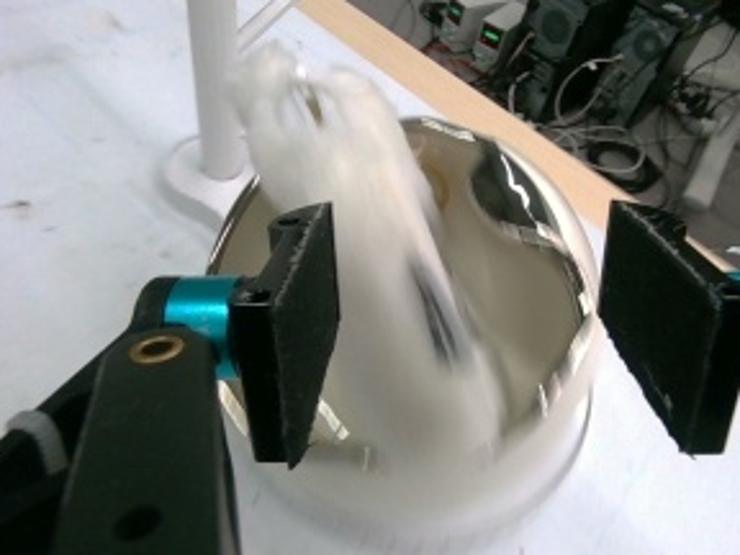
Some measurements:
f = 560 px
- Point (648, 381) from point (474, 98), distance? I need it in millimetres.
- 360 millimetres
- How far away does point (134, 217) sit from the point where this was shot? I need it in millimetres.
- 292 millimetres
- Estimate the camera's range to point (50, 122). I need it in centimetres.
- 32.6 centimetres
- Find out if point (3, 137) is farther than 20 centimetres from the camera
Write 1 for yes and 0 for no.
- 1
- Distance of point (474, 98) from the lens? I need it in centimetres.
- 41.7 centimetres
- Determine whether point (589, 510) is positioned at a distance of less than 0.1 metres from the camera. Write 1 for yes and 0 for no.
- 0
